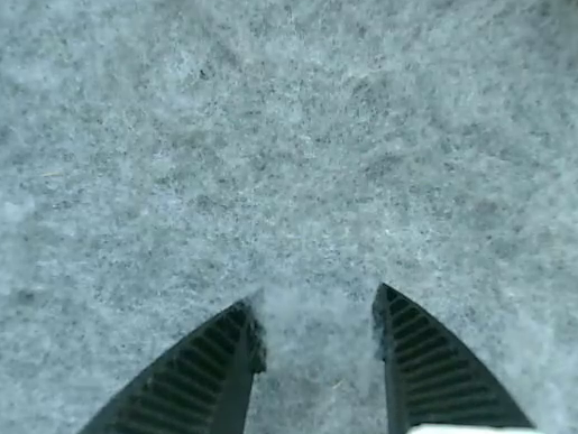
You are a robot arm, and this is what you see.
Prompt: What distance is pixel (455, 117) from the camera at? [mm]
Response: Close to 131 mm.

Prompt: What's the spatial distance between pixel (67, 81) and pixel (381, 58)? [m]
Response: It comes to 0.084 m.

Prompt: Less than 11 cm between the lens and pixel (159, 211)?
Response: Nope

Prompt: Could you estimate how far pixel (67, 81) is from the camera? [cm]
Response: About 13.9 cm from the camera.

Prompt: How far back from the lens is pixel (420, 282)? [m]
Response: Looks like 0.129 m.

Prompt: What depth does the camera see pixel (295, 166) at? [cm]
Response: Around 13.3 cm.

